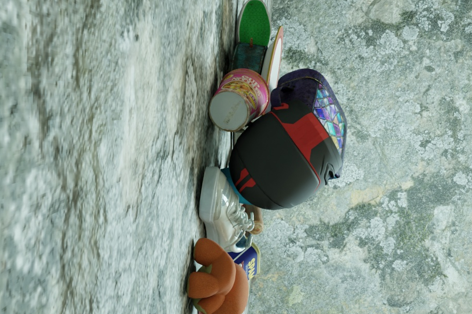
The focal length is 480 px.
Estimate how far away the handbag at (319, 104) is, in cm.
103.5
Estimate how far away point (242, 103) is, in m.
0.770
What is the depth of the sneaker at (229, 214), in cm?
83.0
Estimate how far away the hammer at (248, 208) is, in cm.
111.2
